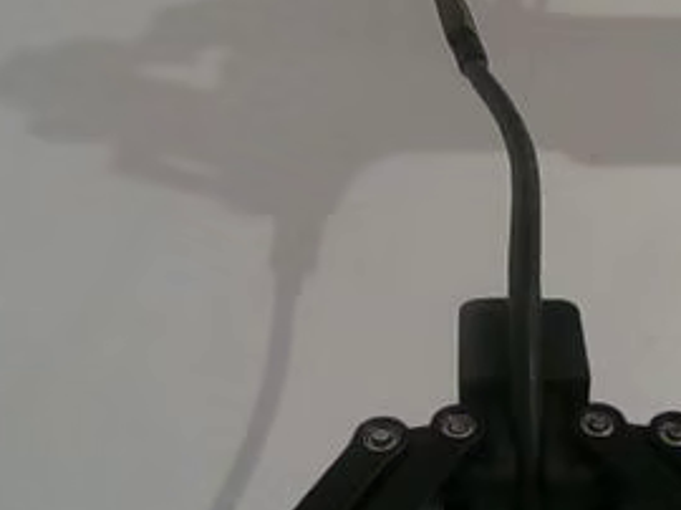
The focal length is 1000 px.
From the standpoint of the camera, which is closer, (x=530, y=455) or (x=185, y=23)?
(x=530, y=455)

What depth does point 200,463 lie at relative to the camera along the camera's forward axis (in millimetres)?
339

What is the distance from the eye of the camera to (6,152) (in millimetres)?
401

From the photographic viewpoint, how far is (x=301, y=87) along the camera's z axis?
16.15 inches

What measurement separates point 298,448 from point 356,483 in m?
0.194

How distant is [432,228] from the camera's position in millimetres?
374

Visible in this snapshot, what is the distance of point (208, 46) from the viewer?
422mm

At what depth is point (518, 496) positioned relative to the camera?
150mm

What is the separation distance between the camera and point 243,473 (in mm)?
336

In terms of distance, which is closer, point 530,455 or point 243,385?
point 530,455

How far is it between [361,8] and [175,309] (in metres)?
0.157

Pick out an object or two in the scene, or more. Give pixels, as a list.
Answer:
- small flat plug (457,21)
- data cable (513,142)

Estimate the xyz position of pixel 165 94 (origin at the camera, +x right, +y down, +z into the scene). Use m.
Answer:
(-0.068, -0.064, 0.410)

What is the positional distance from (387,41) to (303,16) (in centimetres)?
3.8

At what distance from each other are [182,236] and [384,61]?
0.112 metres

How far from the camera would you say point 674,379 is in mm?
332

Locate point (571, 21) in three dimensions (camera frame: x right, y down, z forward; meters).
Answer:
(0.097, -0.099, 0.410)
